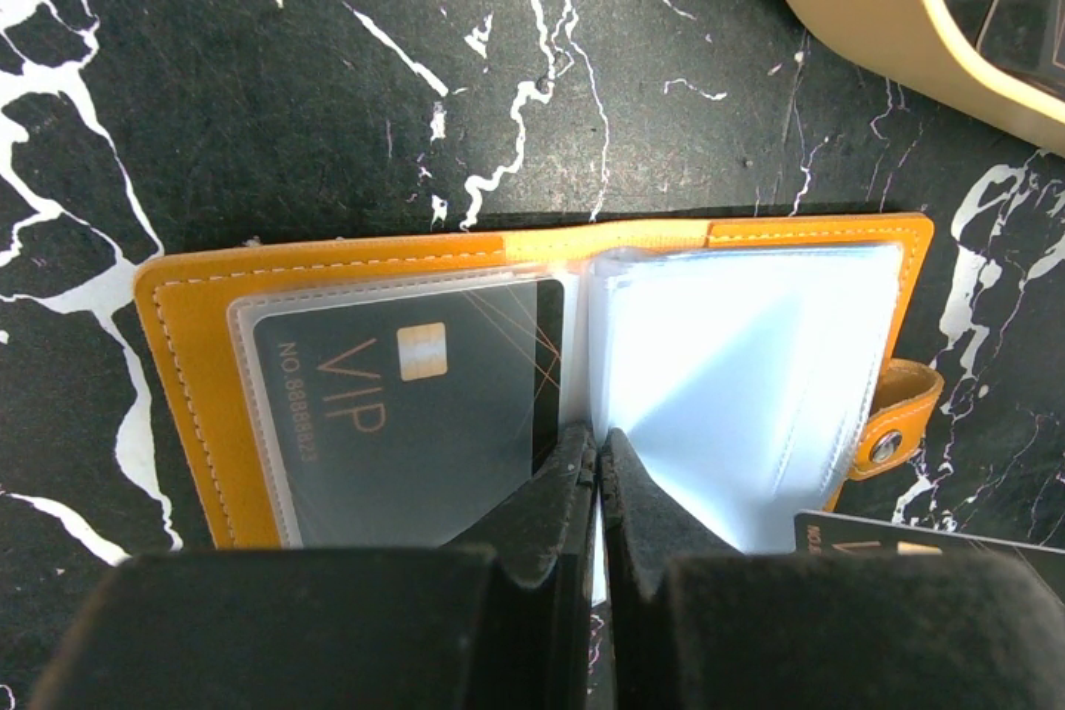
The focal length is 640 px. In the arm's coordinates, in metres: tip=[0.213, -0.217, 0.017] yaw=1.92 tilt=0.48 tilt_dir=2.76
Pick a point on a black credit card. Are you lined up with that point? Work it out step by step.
Black credit card: pixel (411, 380)
Where the gripper would land: (591, 428)
Offset right in the image ≈ -0.039 m
Offset up in the image ≈ 0.026 m
Image right, in the arm's axes = (cos(yaw), sin(yaw)) = (cos(1.92), sin(1.92)) = (-0.342, 0.940)
Image up, in the arm's axes = (-sin(yaw), cos(yaw)) = (-0.940, -0.342)
Move = offset right × image right + offset up × image up = -0.039 × (-0.342, 0.940) + 0.026 × (-0.940, -0.342) = (-0.011, -0.046) m
New position = tip + move = (0.213, -0.217) + (-0.011, -0.046) = (0.202, -0.263) m
Length of the move = √((-0.011)² + (-0.046)²) = 0.047 m
Lined up (within 0.02 m)? 0.047 ≥ 0.02, so no
